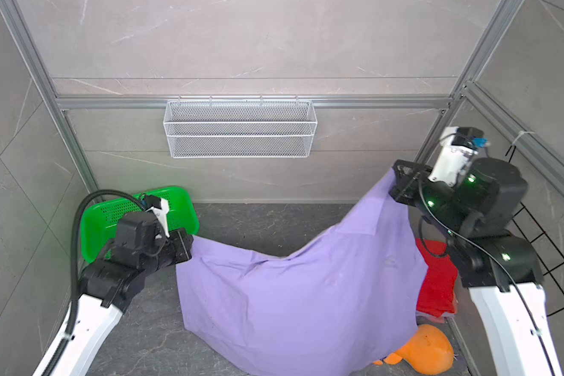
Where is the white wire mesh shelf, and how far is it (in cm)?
(186, 133), 89.7 cm
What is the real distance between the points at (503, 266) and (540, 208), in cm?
47.0
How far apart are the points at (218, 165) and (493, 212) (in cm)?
85.8
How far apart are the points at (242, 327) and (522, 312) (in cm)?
50.7
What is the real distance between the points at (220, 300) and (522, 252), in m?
0.548
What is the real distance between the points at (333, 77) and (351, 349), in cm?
73.4
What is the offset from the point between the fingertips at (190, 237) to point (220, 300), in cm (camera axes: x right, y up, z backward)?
6.7, -15.1, -2.3
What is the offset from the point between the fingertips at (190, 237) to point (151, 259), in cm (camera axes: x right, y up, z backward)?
-4.6, -3.7, 16.0
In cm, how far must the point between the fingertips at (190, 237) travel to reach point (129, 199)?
18.5
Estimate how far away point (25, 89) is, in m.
0.836
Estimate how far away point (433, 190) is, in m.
0.505
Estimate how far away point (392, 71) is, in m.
0.884
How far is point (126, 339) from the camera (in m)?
0.891
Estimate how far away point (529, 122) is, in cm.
72.7
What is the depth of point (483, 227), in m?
0.424
